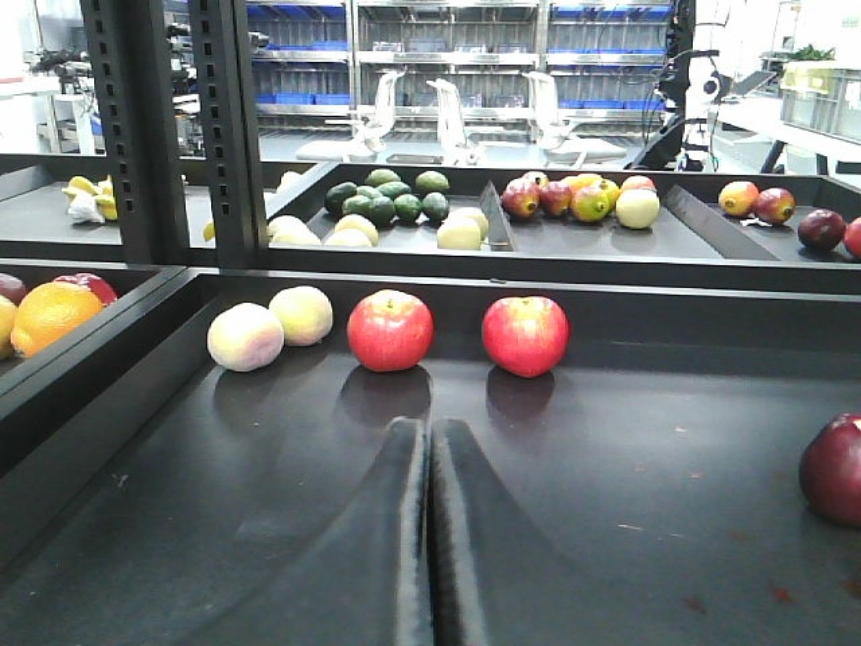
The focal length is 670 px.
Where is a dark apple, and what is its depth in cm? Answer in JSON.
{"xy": [833, 467], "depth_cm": 50.6}
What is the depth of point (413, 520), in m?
0.08
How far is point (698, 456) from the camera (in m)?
0.61
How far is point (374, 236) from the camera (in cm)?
112.6
